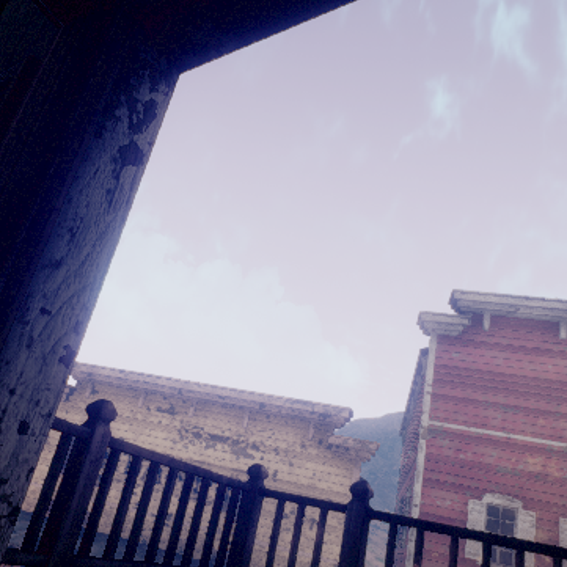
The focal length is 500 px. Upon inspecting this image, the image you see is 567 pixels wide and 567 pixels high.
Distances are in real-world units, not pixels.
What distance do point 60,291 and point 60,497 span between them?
1.74 metres

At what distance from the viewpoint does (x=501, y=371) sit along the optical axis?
46.0 ft

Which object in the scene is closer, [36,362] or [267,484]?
[36,362]

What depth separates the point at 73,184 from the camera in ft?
5.53

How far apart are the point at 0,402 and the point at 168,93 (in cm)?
140

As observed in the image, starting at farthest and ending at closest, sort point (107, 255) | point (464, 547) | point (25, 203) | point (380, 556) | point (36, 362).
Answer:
1. point (380, 556)
2. point (464, 547)
3. point (107, 255)
4. point (25, 203)
5. point (36, 362)

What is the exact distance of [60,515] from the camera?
2.64 m

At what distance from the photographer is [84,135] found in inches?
67.9

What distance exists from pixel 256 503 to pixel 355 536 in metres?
0.95

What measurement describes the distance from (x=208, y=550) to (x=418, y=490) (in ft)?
34.4

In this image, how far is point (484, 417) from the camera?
532 inches

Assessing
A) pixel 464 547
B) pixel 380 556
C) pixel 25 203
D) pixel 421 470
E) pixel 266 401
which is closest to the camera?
pixel 25 203

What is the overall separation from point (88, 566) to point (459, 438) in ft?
40.3

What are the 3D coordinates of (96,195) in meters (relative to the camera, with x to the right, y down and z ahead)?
(-0.66, -0.31, 1.77)

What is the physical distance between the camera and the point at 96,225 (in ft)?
5.75

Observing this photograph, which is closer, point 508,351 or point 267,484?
point 267,484

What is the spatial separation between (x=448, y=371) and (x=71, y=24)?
13785 mm

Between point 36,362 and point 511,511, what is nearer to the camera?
point 36,362

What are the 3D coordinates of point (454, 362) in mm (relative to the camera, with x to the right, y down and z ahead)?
(4743, 2245, 14334)

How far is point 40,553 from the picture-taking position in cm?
252

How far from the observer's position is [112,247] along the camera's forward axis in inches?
71.1

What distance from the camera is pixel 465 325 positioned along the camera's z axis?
14.6m

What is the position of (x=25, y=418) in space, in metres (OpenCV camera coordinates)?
(-0.79, 0.42, 1.45)
